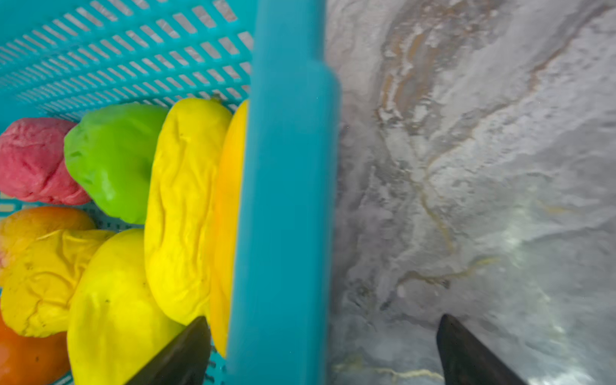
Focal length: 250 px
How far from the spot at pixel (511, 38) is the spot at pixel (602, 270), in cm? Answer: 10.0
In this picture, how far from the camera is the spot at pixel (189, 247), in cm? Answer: 11.2
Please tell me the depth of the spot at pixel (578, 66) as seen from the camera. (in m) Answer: 0.101
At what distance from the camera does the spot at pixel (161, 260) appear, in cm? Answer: 11.5
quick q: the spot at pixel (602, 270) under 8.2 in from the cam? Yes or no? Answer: yes
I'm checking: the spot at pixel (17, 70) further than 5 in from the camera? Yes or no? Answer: yes
